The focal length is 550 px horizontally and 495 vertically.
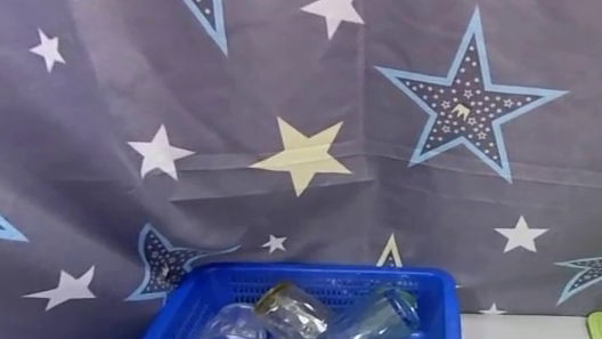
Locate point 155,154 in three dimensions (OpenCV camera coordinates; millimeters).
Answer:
(-147, -13, 660)

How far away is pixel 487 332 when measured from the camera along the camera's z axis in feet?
2.375

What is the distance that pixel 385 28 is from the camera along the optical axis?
0.599 m

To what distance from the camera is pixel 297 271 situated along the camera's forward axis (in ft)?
2.532

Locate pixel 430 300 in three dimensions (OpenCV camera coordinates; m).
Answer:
(0.168, 0.192, 0.713)

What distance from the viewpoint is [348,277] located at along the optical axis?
75.9cm

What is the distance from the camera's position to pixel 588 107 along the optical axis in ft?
1.774

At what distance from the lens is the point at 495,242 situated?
0.666 meters

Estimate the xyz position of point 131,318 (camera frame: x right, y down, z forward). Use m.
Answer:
(-0.186, 0.187, 0.668)

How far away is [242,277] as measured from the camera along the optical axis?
0.787m

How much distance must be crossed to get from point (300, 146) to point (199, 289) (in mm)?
270

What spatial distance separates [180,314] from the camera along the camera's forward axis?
71.7 centimetres

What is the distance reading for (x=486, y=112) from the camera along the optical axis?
585 millimetres
